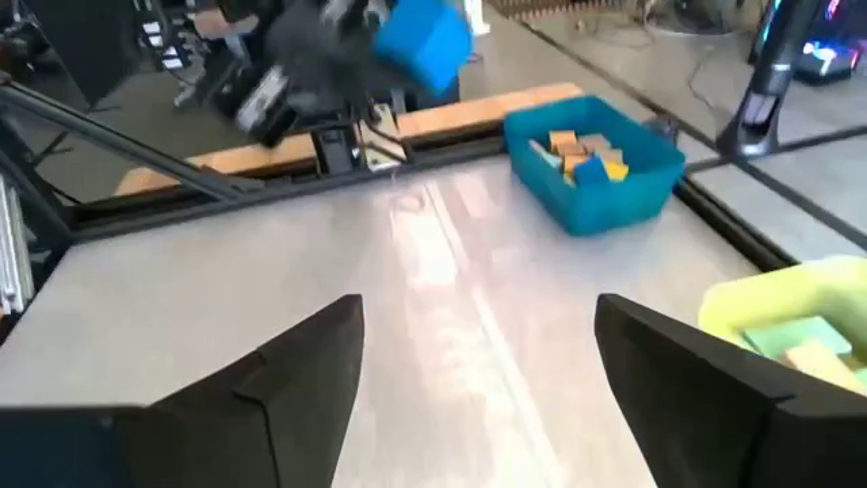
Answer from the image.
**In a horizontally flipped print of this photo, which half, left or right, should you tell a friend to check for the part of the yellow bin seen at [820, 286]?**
left

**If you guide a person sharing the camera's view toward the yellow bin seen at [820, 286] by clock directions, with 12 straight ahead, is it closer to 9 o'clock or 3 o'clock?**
3 o'clock

